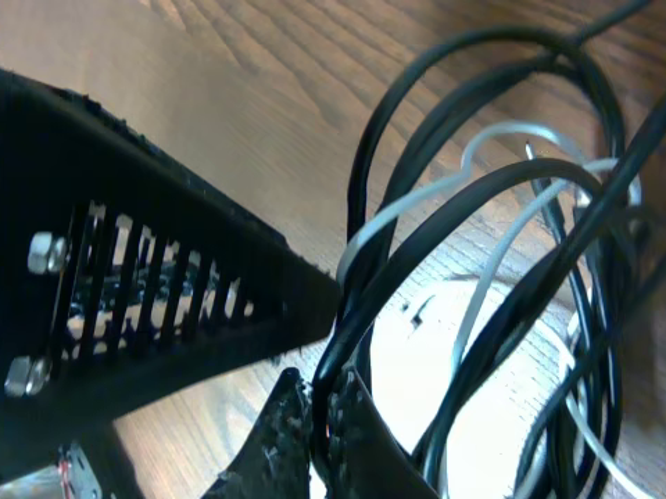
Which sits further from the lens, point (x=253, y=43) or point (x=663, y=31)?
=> Point (x=253, y=43)
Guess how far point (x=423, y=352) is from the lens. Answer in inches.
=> Approximately 9.2 inches
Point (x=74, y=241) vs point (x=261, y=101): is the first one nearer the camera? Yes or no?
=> Yes
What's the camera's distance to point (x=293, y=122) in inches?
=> Approximately 11.0 inches
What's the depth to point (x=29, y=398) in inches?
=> Approximately 2.6 inches
